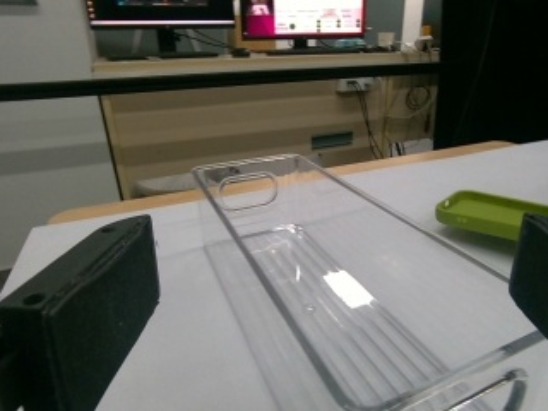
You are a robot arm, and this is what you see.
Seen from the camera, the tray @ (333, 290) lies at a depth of 271 mm.
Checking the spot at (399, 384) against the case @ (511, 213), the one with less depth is the spot at (399, 384).
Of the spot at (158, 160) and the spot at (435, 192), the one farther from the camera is the spot at (158, 160).
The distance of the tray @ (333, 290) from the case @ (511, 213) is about 214 mm.
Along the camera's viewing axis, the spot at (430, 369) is 200 mm out.
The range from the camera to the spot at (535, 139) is 1351 mm.
